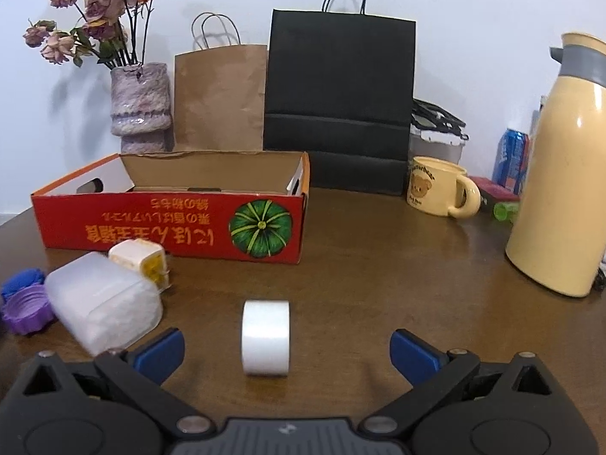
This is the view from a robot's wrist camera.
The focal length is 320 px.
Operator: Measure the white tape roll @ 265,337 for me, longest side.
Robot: 44 mm
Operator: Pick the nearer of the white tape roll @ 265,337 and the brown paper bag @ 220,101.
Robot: The white tape roll
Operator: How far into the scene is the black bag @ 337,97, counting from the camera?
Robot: 484 mm
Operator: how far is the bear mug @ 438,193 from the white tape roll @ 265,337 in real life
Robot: 398 mm
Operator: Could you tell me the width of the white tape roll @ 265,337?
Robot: 26 mm
